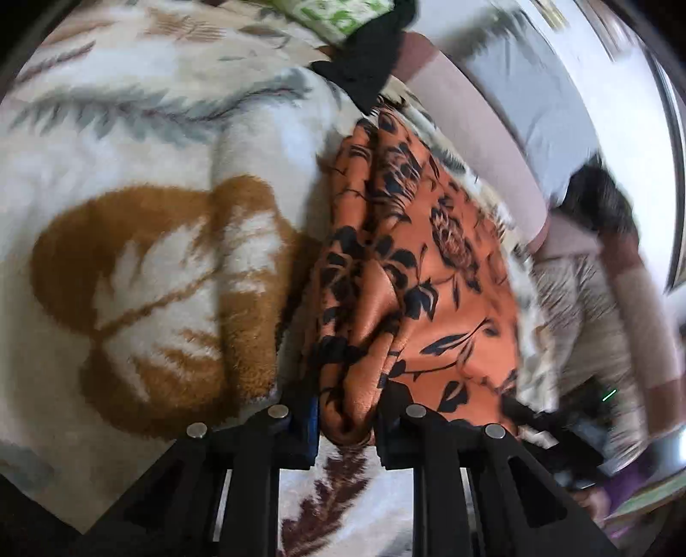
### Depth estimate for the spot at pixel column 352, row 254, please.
It's 5.0 inches away.

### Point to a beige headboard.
This image doesn't seem to have a beige headboard in it.

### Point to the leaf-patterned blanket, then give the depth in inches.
column 150, row 266, 3.3 inches

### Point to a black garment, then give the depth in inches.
column 368, row 72, 12.2 inches

